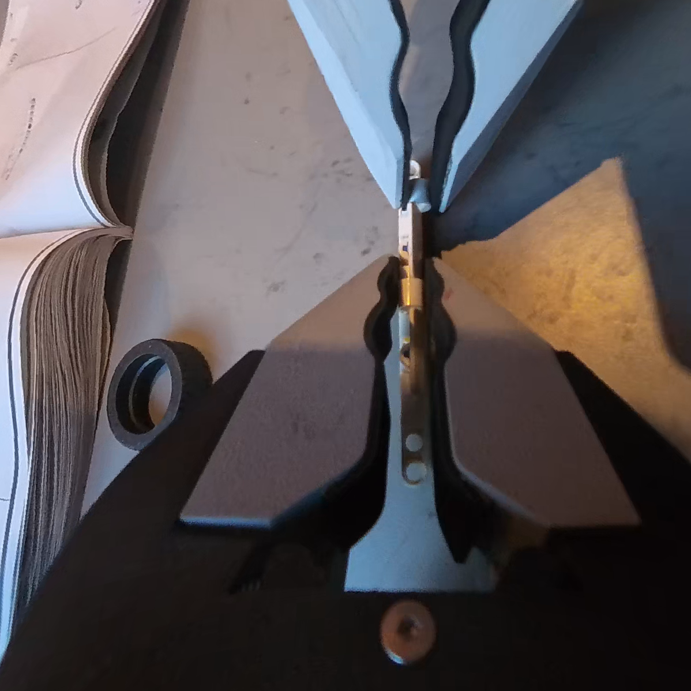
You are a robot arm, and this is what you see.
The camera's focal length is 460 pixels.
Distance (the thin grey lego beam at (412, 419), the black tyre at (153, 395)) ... 12.7 cm
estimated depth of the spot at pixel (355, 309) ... 10.7 cm
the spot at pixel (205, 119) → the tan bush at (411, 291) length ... 15.8 cm
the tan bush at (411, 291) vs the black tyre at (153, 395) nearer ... the tan bush
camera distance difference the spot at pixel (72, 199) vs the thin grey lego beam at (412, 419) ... 9.7 cm
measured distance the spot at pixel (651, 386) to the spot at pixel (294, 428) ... 9.3 cm
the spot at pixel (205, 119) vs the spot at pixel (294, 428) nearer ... the spot at pixel (294, 428)
